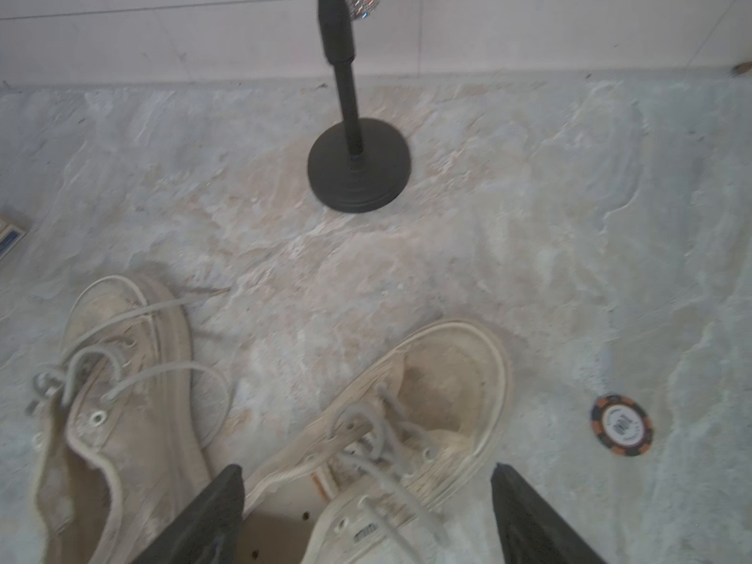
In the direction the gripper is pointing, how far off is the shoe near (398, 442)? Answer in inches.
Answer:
3.2 in
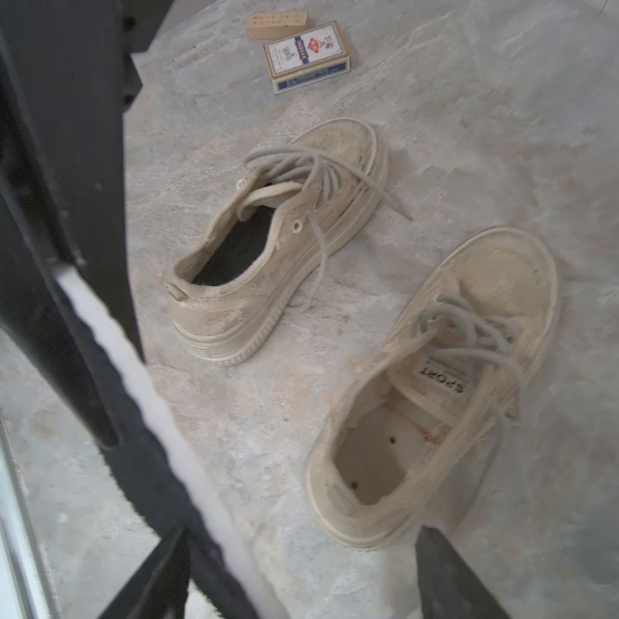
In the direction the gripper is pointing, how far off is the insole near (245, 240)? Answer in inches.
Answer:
9.7 in
